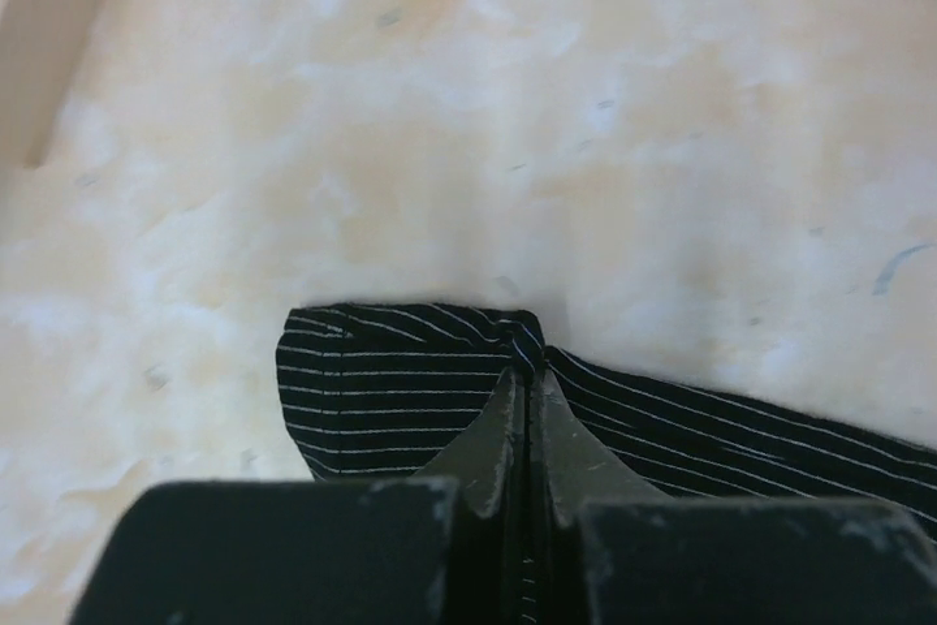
The approach-axis offset between the TCP and the striped cloth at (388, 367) is 0.7 centimeters.
The striped cloth is positioned to the gripper's left.
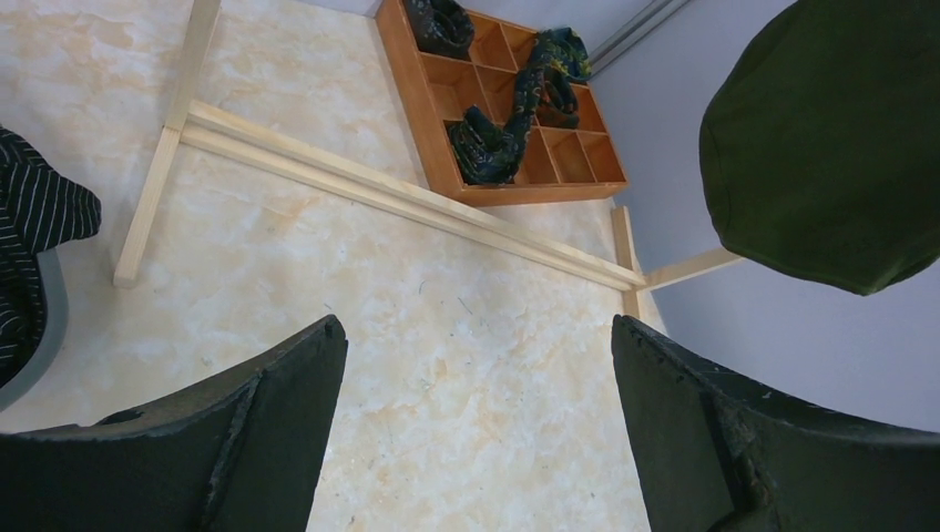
The approach-axis offset between the TCP and the cloth at (820, 154) is 23.9 centimeters.
The cloth at (820, 154) is positioned to the gripper's right.
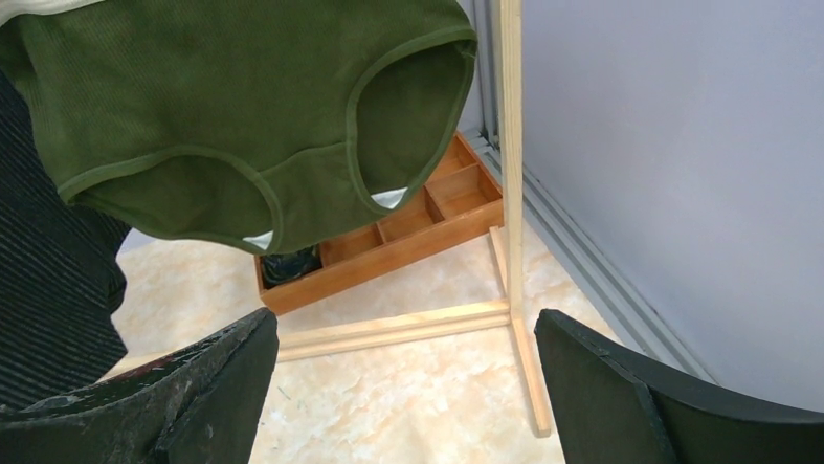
The approach-axis offset between the TCP and the olive-green garment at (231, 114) is 16.0 centimeters.
The olive-green garment is positioned to the gripper's left.
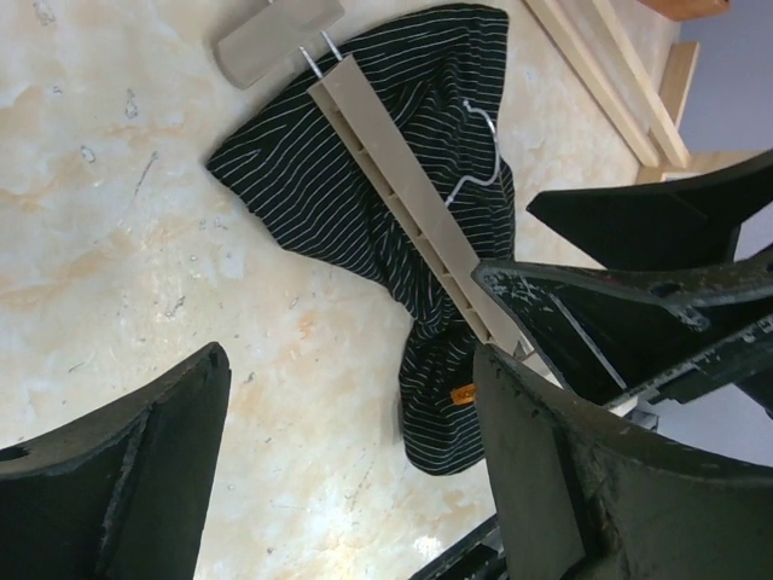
The approach-axis offset between the TCP and the striped cloth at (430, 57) is 20.4 centimeters.
The striped cloth is positioned to the gripper's right.
